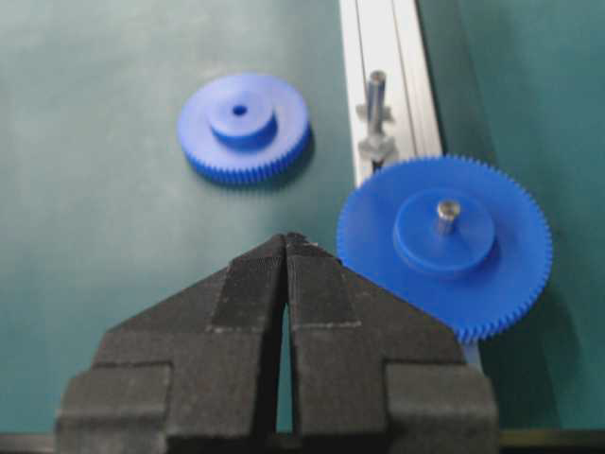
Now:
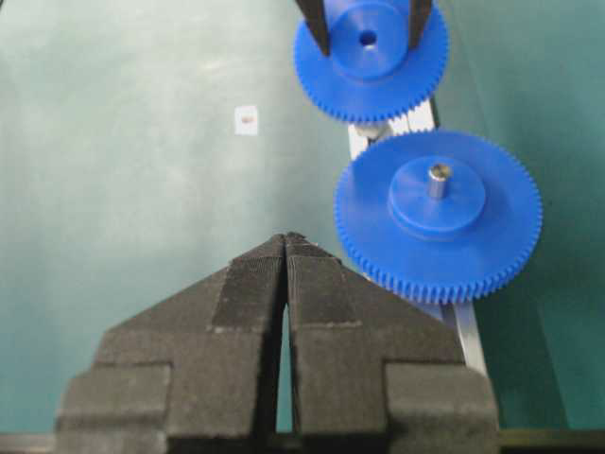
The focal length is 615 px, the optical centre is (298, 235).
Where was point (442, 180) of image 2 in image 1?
[450, 218]
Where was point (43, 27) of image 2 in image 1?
[35, 23]
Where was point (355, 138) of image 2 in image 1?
[360, 160]
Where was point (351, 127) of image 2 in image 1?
[356, 146]
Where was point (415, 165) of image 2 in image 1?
[423, 200]
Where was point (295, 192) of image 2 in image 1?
[295, 213]
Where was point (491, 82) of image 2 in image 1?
[497, 104]
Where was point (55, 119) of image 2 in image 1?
[46, 124]
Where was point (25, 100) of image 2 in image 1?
[14, 102]
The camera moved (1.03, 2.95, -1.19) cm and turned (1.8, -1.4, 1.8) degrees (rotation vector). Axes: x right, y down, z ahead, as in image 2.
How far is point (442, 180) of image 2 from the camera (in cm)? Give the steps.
Same point in image 1: (450, 218)
Lens distortion: small
Corrected for the turn = (450, 218) rotated by (-1.8, 1.4, -1.8) degrees = (466, 232)
Disparity in y = 232 - 180 = 52 px
Pixels from centre = 232 - 235 = -3 px
Depth = (focal length × move down - pixels from centre × move ahead) / disparity = (615 × 2.95 - (-3) × (-1.19)) / 52 = (1814.25 - 3.57) / 52 = 1810.68 / 52 = 34.8 cm
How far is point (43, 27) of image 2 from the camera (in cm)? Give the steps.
Same point in image 1: (35, 23)
Lens distortion: small
Corrected for the turn = (35, 23) rotated by (-1.8, 1.4, -1.8) degrees = (49, 54)
Disparity in y = 54 - 27 = 27 px
Pixels from centre = 54 - 235 = -181 px
Depth = (focal length × move down - pixels from centre × move ahead) / disparity = (615 × 2.95 - (-181) × (-1.19)) / 27 = (1814.25 - 215.39) / 27 = 1598.86 / 27 = 59.2 cm
